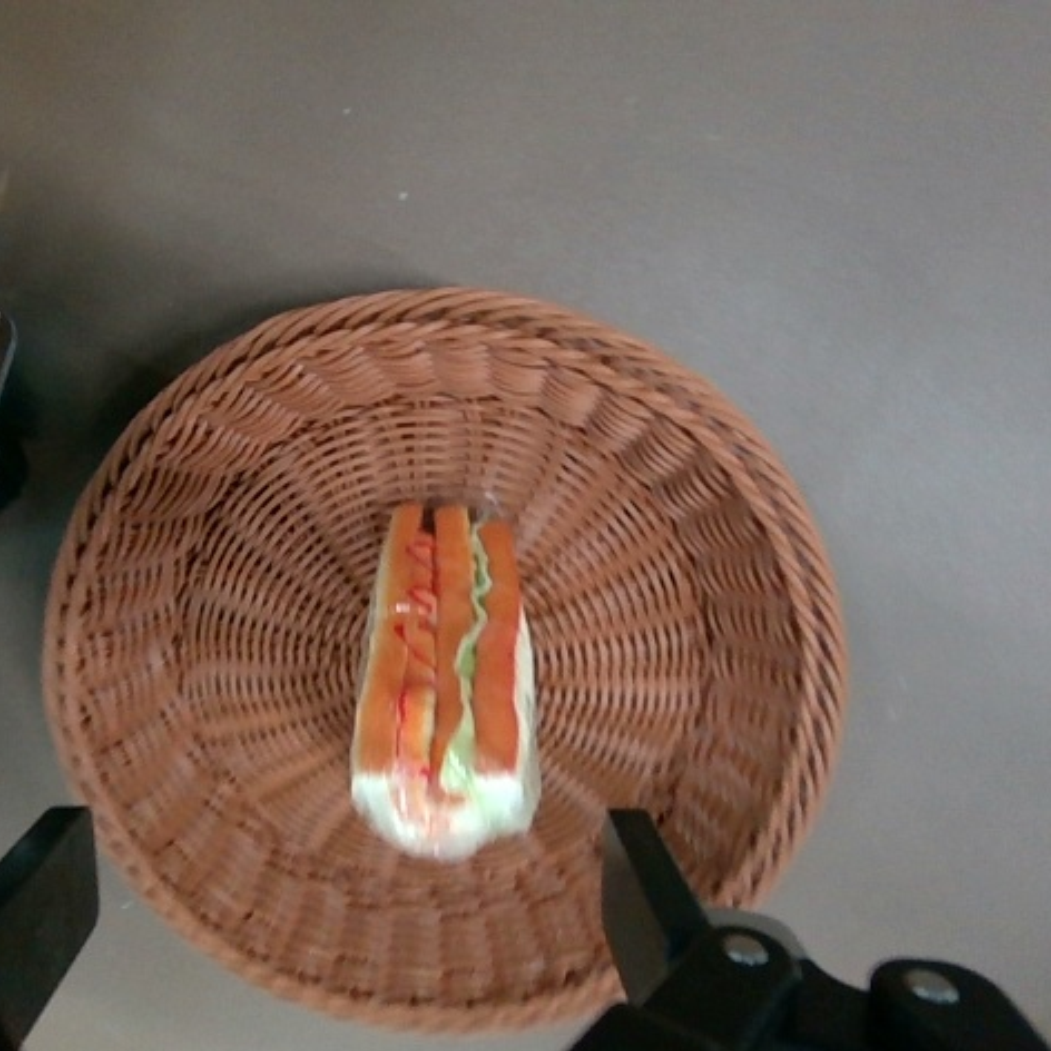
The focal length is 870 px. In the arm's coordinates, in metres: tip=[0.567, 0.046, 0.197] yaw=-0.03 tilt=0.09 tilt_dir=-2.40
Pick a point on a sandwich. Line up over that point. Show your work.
Sandwich: at (448, 671)
Spot straight below the gripper: (401, 632)
Gap right in the picture ≈ 0.015 m
Gap up in the picture ≈ -0.009 m
Picture right, in the arm's axes = (cos(yaw), sin(yaw)) = (cos(-0.03), sin(-0.03)) = (1.000, -0.030)
Picture up, in the arm's axes = (-sin(yaw), cos(yaw)) = (0.030, 1.000)
Move = gap right × picture right + gap up × picture up = 0.015 × (1.000, -0.030) + (-0.009) × (0.030, 1.000) = (0.015, -0.009) m
New position = tip + move = (0.567, 0.046) + (0.015, -0.009) = (0.582, 0.037) m
Distance to move = √(0.015² + (-0.009)²) = 0.017 m
Lined up before the move (within 0.02 m)? 0.017 < 0.02, so yes
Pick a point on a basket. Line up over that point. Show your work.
Basket: at (217, 580)
Spot straight below the gripper: (401, 632)
Gap right in the picture ≈ -0.081 m
Gap up in the picture ≈ -0.004 m
Picture right, in the arm's axes = (cos(yaw), sin(yaw)) = (cos(-0.03), sin(-0.03)) = (1.000, -0.030)
Picture up, in the arm's axes = (-sin(yaw), cos(yaw)) = (0.030, 1.000)
Move = gap right × picture right + gap up × picture up = -0.081 × (1.000, -0.030) + (-0.004) × (0.030, 1.000) = (-0.081, -0.002) m
New position = tip + move = (0.567, 0.046) + (-0.081, -0.002) = (0.486, 0.044) m
Distance to move = √((-0.081)² + (-0.002)²) = 0.081 m
Lined up before the move (within 0.02 m)? 0.081 ≥ 0.02, so no
